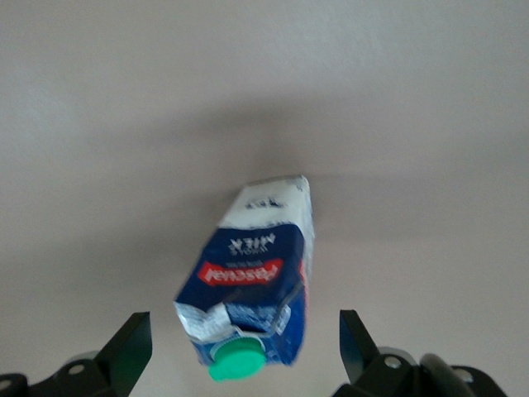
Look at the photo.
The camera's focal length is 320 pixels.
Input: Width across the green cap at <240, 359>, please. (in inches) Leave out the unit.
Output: 1.4
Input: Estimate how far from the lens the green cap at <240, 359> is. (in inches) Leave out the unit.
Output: 7.7
